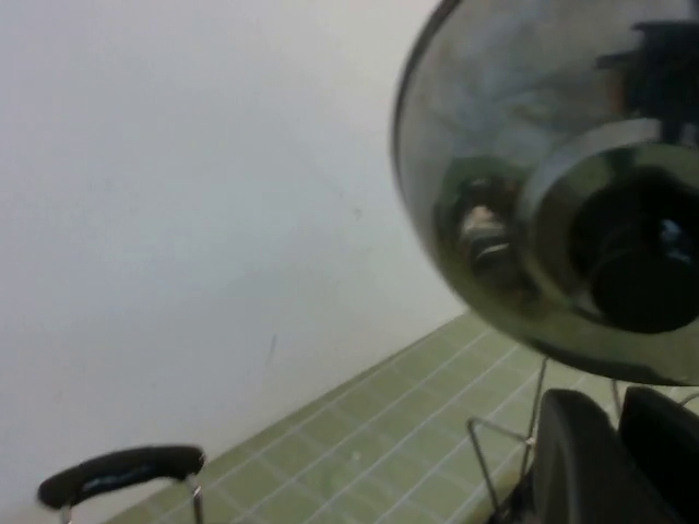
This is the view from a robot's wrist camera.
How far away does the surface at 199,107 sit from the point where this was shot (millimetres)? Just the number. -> 447
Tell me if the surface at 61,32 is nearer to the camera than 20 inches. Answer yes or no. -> yes
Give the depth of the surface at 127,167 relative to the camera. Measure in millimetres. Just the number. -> 420
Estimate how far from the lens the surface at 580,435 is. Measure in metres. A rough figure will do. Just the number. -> 0.09
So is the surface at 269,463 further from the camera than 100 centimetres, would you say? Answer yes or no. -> no
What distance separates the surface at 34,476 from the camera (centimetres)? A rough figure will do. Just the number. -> 45
